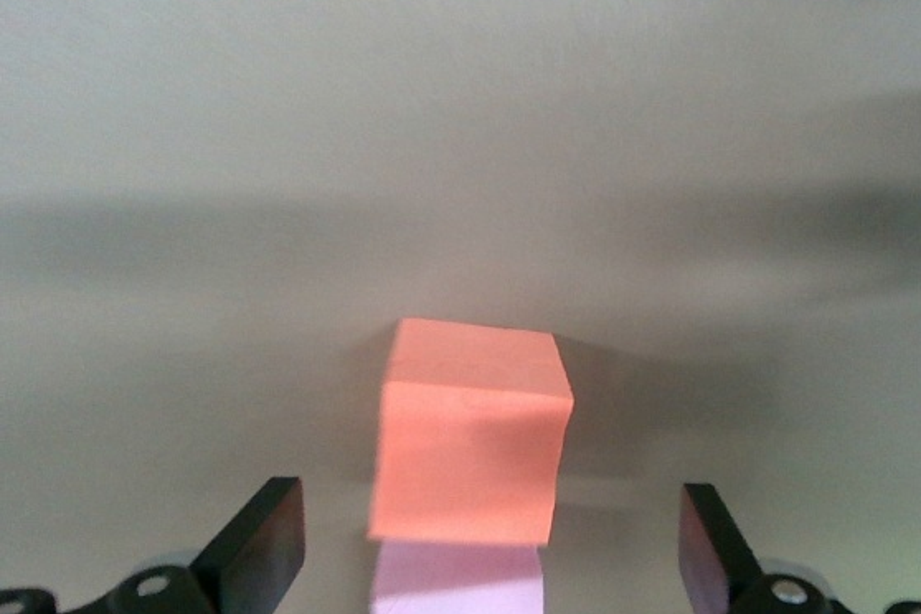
Along the camera's viewing axis, the orange block seen at (474,396) is 202 millimetres out.
From the image, the width of the orange block seen at (474,396) is estimated at 59 millimetres.
